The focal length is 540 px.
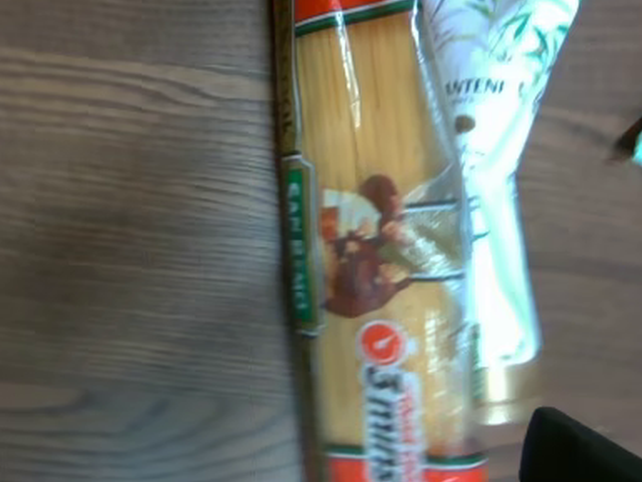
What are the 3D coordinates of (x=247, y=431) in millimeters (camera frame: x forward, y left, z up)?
(273, 38, -97)

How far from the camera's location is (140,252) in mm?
258

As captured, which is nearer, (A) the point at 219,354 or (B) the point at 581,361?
(A) the point at 219,354

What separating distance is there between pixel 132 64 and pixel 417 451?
21.7 cm

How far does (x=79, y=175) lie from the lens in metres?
0.250

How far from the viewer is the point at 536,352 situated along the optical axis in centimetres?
29.5

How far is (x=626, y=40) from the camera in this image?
0.951ft

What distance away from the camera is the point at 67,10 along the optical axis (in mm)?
244

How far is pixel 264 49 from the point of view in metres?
0.260

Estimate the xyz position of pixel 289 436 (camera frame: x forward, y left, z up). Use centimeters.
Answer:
(27.7, 1.7, -10.0)

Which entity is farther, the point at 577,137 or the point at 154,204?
the point at 577,137

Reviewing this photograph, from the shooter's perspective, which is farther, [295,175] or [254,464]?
[254,464]

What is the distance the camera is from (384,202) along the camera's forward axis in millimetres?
221

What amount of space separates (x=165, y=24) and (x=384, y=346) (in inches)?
7.05

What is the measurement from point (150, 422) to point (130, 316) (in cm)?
5.6

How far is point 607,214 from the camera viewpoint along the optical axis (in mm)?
295

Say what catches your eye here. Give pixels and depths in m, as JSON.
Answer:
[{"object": "tube", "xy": [491, 162], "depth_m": 0.240}, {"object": "spaghetti pack", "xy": [372, 279], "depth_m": 0.225}]

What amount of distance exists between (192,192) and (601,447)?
0.213 meters
